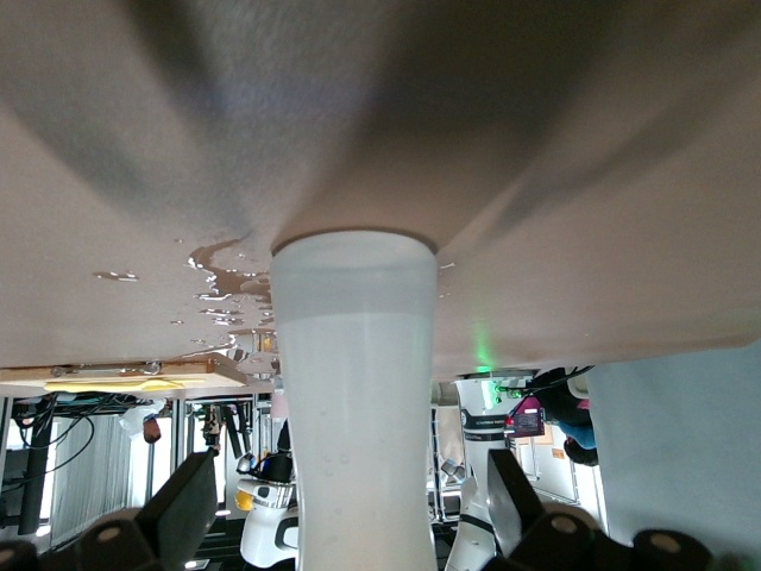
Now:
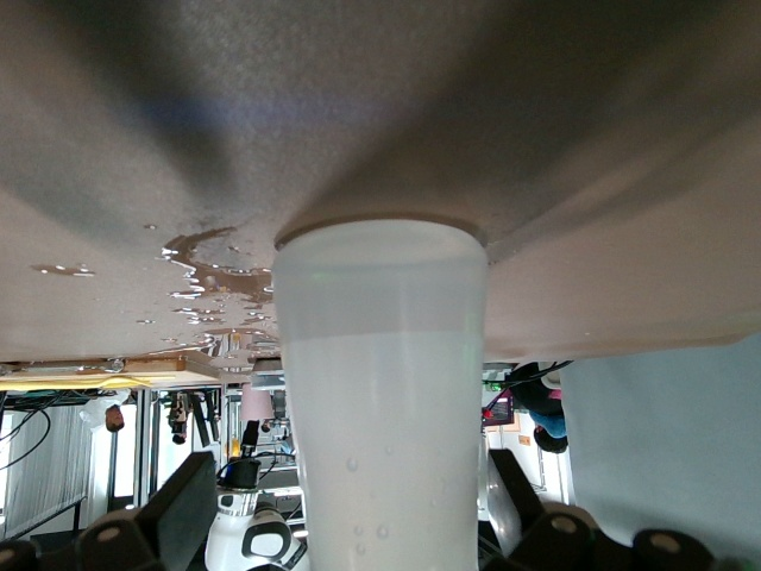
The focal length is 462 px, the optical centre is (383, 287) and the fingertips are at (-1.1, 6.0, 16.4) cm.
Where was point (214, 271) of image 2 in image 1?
[229, 275]
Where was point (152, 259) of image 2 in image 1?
[181, 266]
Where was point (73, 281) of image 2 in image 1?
[121, 285]
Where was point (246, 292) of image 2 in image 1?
[259, 293]
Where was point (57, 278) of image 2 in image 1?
[109, 283]
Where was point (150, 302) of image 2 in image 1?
[181, 304]
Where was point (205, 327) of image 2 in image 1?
[228, 328]
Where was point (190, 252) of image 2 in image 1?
[209, 259]
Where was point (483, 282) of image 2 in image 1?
[433, 283]
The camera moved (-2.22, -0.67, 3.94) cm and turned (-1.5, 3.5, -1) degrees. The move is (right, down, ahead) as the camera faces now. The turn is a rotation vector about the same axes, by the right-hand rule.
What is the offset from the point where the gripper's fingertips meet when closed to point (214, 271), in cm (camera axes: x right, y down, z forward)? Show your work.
Same point in image 1: (229, 275)
Lens distortion: small
With the camera's turn undone = (229, 275) rotated by (1.5, -3.5, 1) degrees = (197, 259)
Shift in x = 197 - 214 = -17 px
Pixels from centre = 197 - 383 = -186 px
Depth = (focal length * move right - pixels from centre * move ahead) / shift = (462 * (-2.22) - (-186) * 3.94) / (-17) = (-1025.64 - (-732.84)) / (-17) = -292.8 / (-17) = 17.2 cm
Right of the camera = (x - centre x) * depth / focal length = (214 - 383) * 17.2 / 462 = -6.3 cm
Down from the camera = (y - centre y) * depth / focal length = (271 - 287) * 17.2 / 462 = -0.6 cm
From the fingertips = (right, down, depth) - fingertips = (-6.3, -0.6, 17.2) - (-1.1, 6.0, 16.4) = (-5.2, -6.6, 0.8) cm
Would the fingertips close on that exact spot? no
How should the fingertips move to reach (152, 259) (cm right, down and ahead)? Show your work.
Same point in image 1: (181, 266)
Lens distortion: small
With the camera's turn undone = (181, 266) rotated by (1.5, -3.5, 1) degrees = (147, 249)
Shift in y = 249 - 259 = -10 px
Pixels from centre = 249 - 287 = -38 px
Depth = (focal length * move down - pixels from centre * move ahead) / shift = (462 * (-0.67) - (-38) * 3.94) / (-10) = (-309.54 - (-149.72)) / (-10) = -159.82 / (-10) = 16.0 cm
Right of the camera = (x - centre x) * depth / focal length = (152 - 383) * 16.0 / 462 = -8.0 cm
Down from the camera = (y - centre y) * depth / focal length = (259 - 287) * 16.0 / 462 = -1.0 cm
From the fingertips = (right, down, depth) - fingertips = (-8.0, -1.0, 16.0) - (-1.1, 6.0, 16.4) = (-6.9, -7.0, -0.4) cm
Would the fingertips close on that exact spot? no
